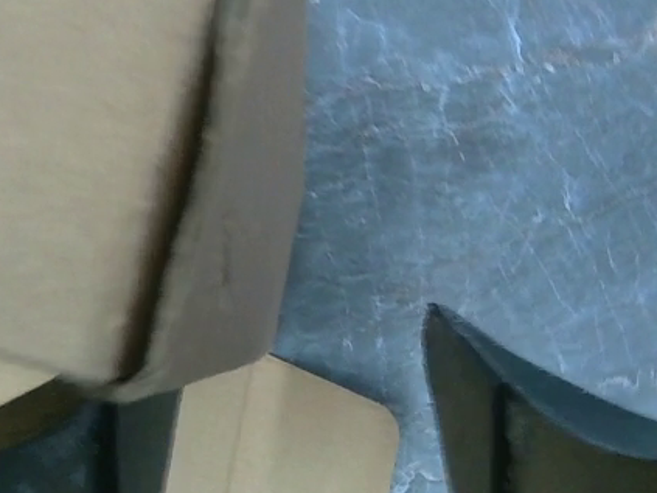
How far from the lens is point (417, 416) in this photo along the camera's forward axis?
0.750 feet

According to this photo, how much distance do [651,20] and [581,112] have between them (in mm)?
49

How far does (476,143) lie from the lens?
0.239 metres

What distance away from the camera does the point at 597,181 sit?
0.786ft

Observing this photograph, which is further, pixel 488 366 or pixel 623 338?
pixel 623 338

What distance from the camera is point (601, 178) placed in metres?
0.240

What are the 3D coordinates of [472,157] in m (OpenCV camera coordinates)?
(0.056, -0.035, 0.239)

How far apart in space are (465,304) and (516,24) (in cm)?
11.4

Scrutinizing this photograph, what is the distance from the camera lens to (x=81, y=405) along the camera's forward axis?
0.088 metres

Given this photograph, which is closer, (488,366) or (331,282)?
(488,366)

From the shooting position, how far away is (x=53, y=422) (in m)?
0.081

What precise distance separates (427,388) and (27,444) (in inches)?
6.96

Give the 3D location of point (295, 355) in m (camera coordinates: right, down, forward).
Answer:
(-0.012, 0.041, 0.229)

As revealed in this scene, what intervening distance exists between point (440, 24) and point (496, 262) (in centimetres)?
9.7

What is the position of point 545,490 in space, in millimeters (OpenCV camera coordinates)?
(28, 31, 77)

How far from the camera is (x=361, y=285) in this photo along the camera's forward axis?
0.761 feet

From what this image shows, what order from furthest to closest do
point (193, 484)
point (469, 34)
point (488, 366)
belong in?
point (469, 34) → point (193, 484) → point (488, 366)

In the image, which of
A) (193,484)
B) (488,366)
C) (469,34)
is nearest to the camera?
(488,366)

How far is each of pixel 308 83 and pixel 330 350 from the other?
0.104 meters

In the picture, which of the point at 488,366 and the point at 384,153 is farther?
the point at 384,153

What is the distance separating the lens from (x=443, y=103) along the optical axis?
9.45 inches

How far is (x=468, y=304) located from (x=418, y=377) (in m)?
0.034

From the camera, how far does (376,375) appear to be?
229 millimetres
